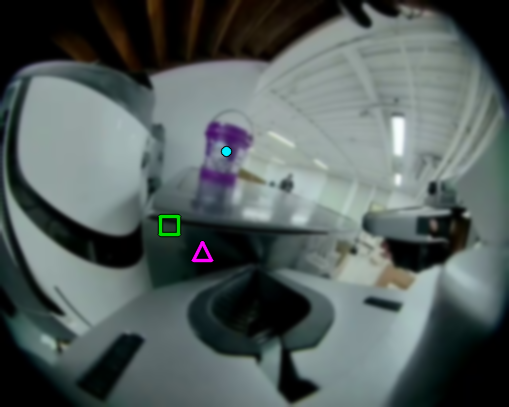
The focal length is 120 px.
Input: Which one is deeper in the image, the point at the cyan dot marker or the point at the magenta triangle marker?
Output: I think the point at the cyan dot marker.
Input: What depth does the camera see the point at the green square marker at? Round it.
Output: Estimated at 0.07 m.
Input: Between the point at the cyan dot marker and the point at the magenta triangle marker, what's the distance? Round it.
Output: Close to 0.33 m.
